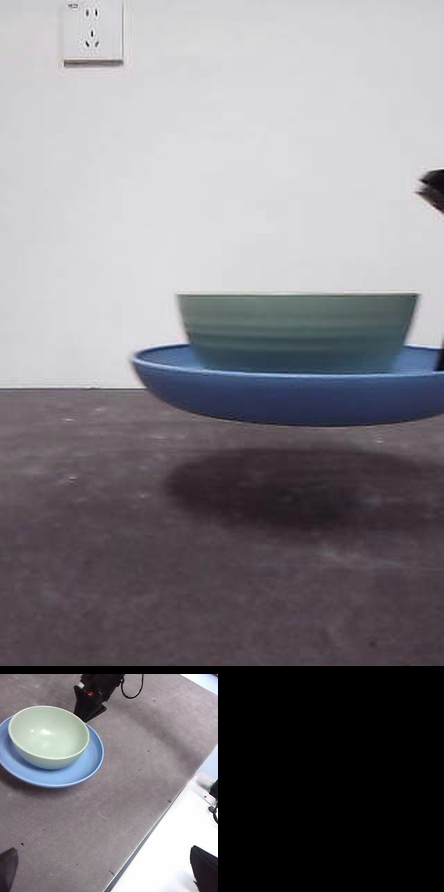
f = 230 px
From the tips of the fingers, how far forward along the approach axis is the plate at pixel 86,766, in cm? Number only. 37.2
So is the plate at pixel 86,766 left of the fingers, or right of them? left
